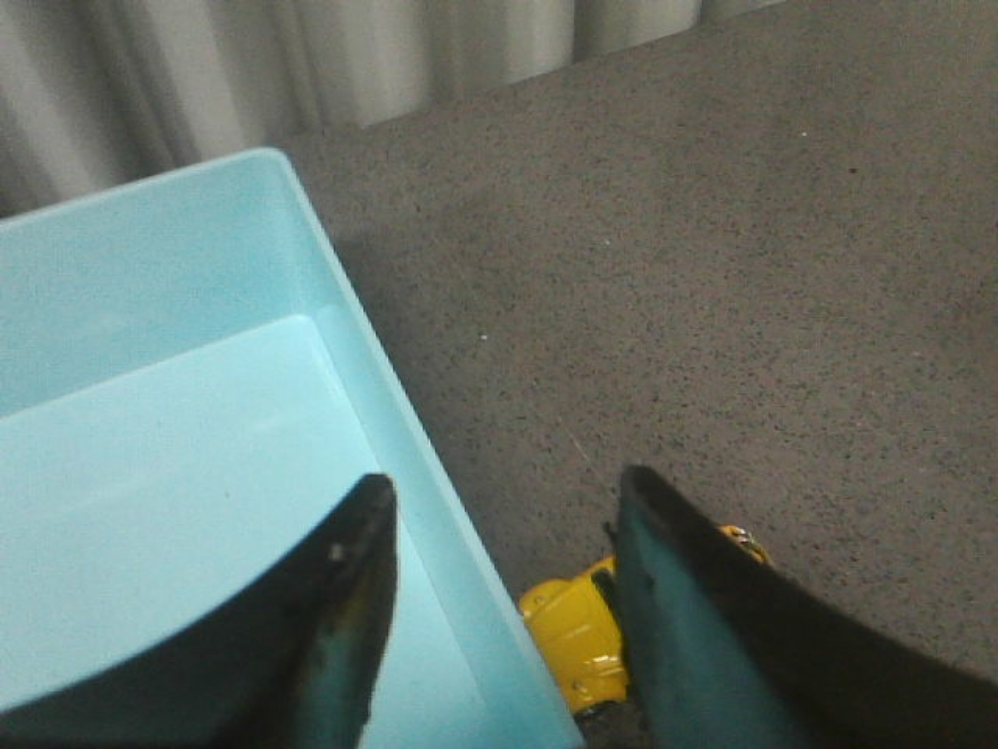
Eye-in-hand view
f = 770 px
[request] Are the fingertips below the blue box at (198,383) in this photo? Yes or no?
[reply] Yes.
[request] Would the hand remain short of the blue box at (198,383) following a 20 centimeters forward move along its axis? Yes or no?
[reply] yes
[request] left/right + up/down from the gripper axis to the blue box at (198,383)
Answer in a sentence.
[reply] To line the gripper up with the blue box at (198,383) in its own frame, it should move 14.9 centimeters left and 8.4 centimeters down.
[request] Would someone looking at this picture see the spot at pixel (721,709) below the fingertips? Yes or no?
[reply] Yes.
